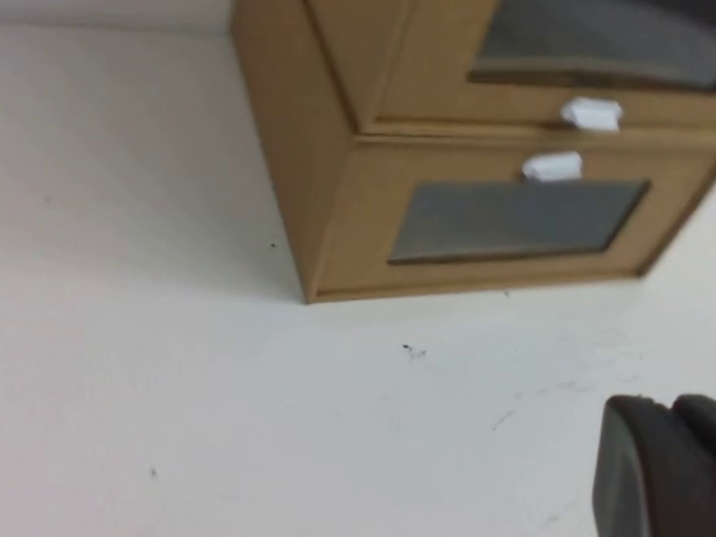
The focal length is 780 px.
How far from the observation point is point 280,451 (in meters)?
0.356

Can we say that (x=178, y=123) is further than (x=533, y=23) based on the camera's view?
Yes

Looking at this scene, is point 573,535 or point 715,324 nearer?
point 573,535

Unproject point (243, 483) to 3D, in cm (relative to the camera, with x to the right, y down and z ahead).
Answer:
(-5.0, 9.5, 34.2)

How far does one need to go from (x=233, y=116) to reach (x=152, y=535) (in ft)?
0.948

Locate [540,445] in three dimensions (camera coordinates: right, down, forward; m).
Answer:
(0.093, 0.090, 0.393)

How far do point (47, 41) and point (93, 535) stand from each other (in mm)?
345

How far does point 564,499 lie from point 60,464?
0.231 meters

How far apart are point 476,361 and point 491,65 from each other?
0.164 metres

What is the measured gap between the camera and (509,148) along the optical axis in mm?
374

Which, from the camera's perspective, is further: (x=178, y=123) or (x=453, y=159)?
(x=178, y=123)

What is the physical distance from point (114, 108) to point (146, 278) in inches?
5.63

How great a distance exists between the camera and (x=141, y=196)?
44.7cm

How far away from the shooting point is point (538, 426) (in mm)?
402

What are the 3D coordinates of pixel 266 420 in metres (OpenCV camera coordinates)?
(-0.043, 0.072, 0.366)

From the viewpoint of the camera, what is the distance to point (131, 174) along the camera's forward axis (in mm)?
457

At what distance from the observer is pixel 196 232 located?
43.9 centimetres

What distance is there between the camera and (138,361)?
372 mm

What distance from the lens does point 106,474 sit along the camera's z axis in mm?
331

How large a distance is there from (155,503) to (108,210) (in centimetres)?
17.6

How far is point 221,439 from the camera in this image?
35.4 centimetres
